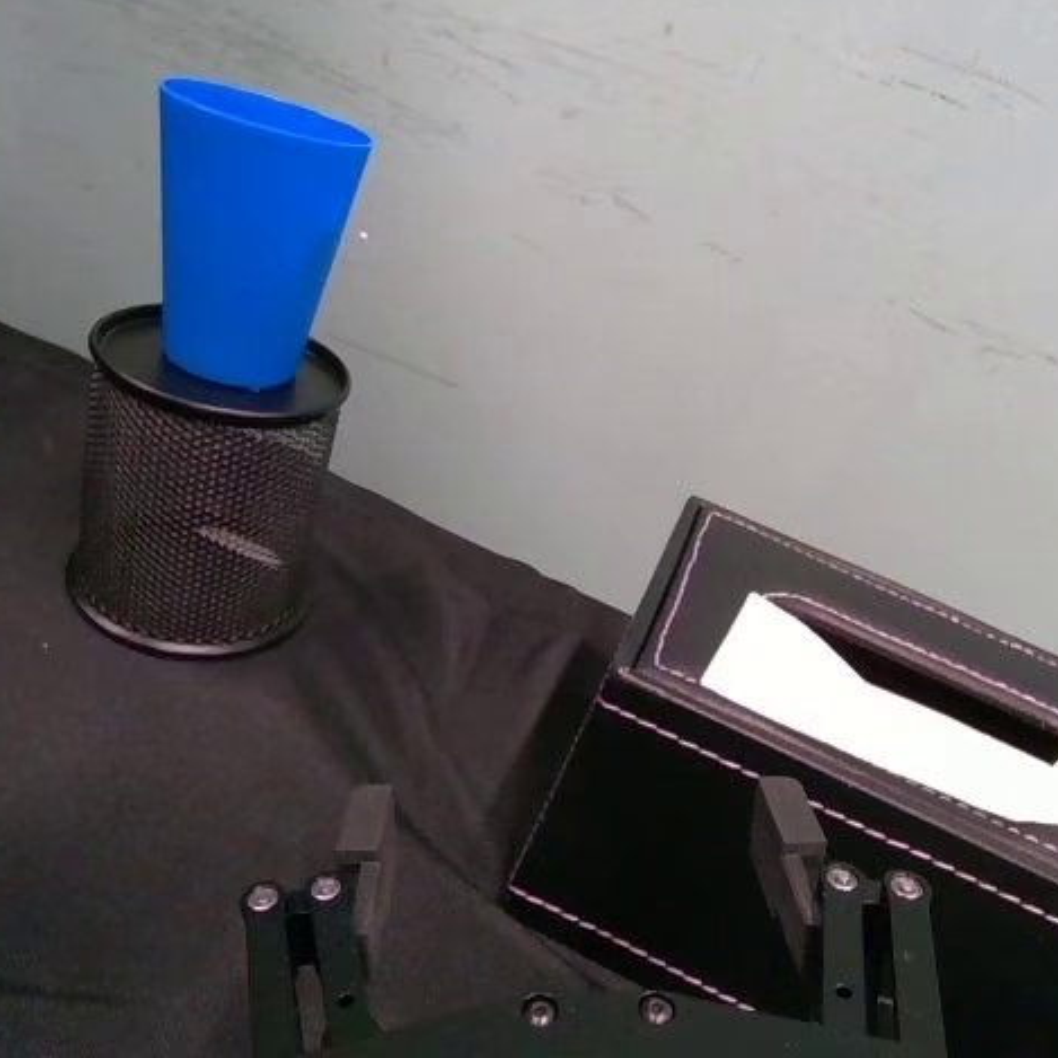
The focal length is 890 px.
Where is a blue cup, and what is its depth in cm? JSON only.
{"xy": [258, 168], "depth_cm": 24.6}
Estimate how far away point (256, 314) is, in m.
0.27
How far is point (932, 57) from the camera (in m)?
0.55
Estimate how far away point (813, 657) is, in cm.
24.3
